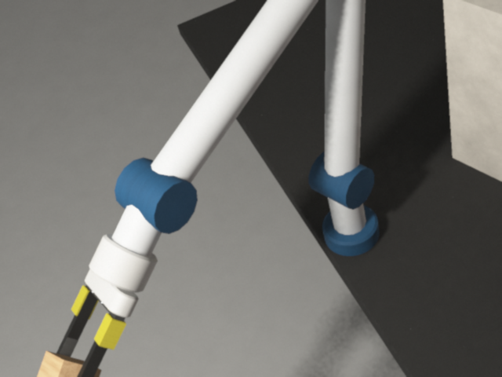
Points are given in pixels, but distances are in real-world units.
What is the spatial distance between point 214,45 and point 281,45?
83.7cm

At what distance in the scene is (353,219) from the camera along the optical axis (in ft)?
4.611

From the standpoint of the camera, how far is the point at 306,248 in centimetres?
227.5

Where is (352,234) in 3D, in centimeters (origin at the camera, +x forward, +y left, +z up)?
(142.9, -16.5, -7.4)

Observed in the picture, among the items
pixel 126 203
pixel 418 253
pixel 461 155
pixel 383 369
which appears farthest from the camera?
pixel 383 369

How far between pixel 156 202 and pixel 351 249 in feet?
1.589

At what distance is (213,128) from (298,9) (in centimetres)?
18.3

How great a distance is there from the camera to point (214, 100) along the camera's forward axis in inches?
42.28

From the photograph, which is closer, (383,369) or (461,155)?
(461,155)

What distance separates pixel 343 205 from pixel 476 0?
0.359 m

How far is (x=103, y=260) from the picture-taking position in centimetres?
106.0

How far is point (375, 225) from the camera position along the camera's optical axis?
143.5 centimetres

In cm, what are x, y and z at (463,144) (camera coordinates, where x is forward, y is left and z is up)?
(149.8, -36.2, 7.5)

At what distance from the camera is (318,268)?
222.3cm

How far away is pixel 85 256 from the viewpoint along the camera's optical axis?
95.12 inches

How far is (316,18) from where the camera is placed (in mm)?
1905

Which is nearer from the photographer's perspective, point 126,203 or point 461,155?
point 126,203

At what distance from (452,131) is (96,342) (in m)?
0.743

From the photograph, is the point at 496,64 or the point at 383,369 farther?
the point at 383,369

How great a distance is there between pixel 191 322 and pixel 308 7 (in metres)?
1.241

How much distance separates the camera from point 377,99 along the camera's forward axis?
5.543ft

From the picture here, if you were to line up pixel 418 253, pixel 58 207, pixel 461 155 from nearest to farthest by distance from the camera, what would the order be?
pixel 418 253 → pixel 461 155 → pixel 58 207

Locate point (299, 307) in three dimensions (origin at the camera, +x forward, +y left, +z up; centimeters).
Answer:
(215.3, -11.8, -29.0)
